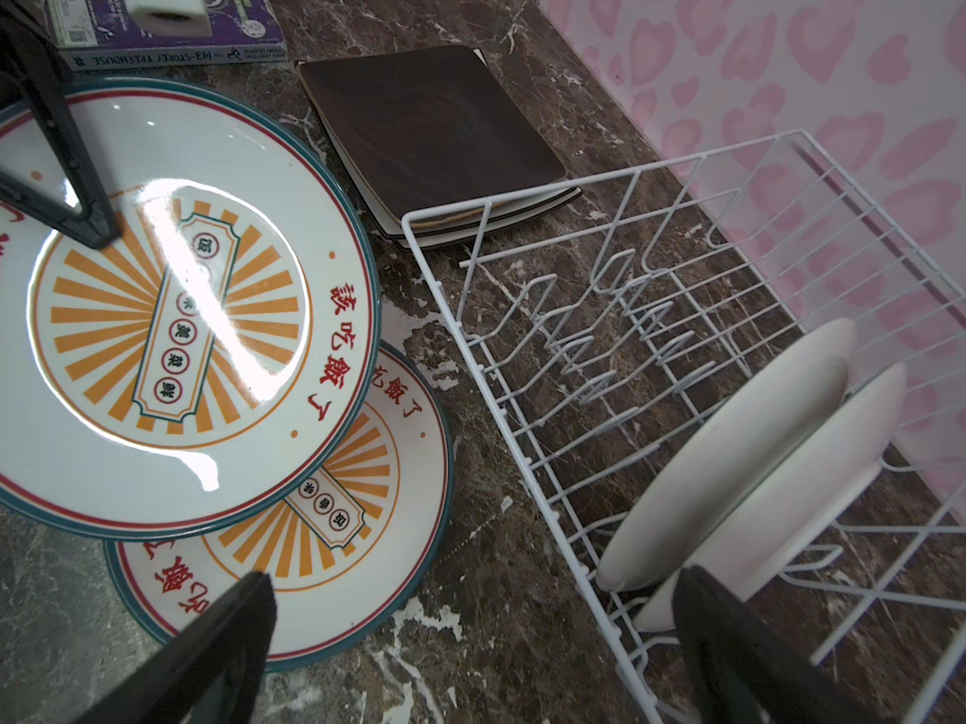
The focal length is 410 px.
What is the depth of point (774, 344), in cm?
44.4
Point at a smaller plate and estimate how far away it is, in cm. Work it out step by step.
Location: (793, 392)
Edges: (700, 429), (756, 485)
Size in the image = √((756 - 700)² + (485 - 429)²) = 79 px
Actual size ≈ 3.3 cm
Distance from the camera = focal length × actual size / size in the image = 410 × 3.3 / 79 = 17.1 cm
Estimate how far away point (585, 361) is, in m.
0.370
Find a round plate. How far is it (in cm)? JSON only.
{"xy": [139, 384], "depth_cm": 20.4}
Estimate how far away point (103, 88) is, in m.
0.186
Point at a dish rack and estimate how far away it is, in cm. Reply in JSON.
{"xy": [618, 313], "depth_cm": 40.9}
